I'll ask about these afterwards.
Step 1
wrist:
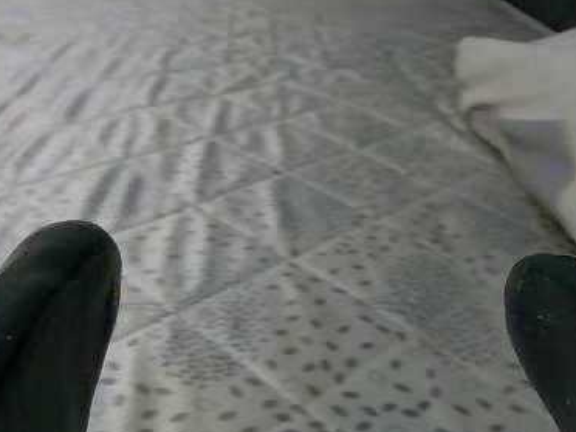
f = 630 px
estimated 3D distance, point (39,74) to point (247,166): 326 mm
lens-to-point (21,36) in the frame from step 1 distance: 856 mm
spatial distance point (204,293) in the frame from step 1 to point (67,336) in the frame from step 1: 317 mm
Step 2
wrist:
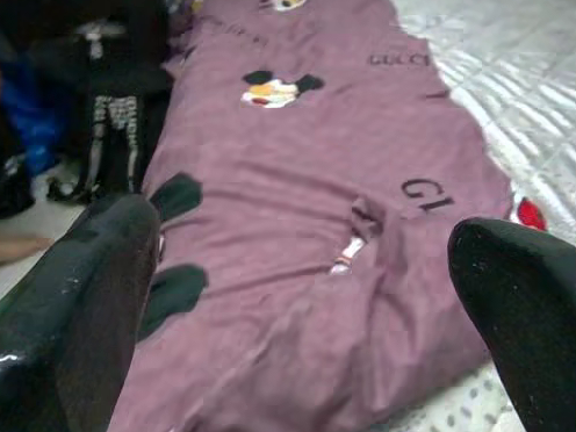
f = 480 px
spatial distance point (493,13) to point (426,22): 170 mm
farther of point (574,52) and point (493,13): point (493,13)
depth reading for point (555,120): 659 mm
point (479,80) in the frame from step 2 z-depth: 773 mm
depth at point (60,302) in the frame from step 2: 61 mm
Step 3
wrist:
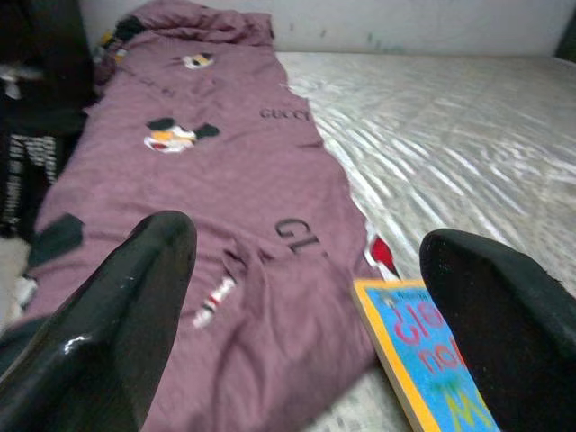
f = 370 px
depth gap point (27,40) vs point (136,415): 780 mm
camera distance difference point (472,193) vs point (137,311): 527 mm
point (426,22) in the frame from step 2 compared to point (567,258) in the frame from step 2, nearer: point (567,258) in the frame from step 2
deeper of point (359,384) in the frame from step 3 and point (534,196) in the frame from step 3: point (534,196) in the frame from step 3
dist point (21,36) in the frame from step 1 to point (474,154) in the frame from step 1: 625 mm
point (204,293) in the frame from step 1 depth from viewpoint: 393 mm
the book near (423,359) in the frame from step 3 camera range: 304 mm
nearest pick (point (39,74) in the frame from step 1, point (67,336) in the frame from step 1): point (67,336) in the frame from step 1
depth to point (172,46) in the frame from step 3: 1092 mm
